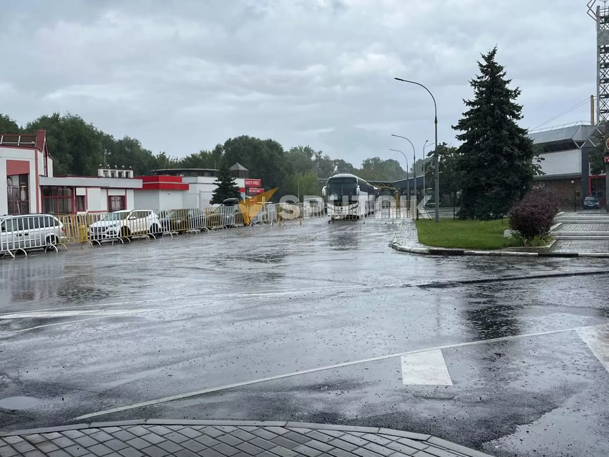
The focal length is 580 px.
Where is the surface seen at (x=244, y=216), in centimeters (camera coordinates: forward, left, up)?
(5041, 518, 105)

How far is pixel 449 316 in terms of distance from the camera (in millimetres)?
9915

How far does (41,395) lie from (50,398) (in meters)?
0.17

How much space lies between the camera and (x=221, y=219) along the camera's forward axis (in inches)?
1808

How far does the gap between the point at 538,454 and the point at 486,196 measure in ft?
135

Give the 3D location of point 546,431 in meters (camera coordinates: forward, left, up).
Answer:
(4.95, -2.08, -1.74)

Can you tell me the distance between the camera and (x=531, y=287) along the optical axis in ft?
43.3

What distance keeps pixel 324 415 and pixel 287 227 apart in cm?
4073

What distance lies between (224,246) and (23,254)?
8687 millimetres

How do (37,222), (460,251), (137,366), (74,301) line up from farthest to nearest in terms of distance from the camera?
(37,222), (460,251), (74,301), (137,366)

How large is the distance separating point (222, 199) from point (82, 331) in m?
55.1

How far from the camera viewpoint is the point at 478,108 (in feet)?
147

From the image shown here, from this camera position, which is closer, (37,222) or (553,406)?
(553,406)

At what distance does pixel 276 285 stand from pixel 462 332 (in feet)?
20.7

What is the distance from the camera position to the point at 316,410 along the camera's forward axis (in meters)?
5.63

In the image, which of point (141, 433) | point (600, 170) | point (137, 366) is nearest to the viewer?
point (141, 433)

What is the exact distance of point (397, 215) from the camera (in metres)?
64.7

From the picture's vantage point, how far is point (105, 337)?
909cm

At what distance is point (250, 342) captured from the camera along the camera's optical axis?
8410 millimetres

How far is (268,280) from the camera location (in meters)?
15.3

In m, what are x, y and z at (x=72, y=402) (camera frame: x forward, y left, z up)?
(6.13, 2.36, -1.77)

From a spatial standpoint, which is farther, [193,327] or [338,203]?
[338,203]

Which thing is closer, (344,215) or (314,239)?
(314,239)
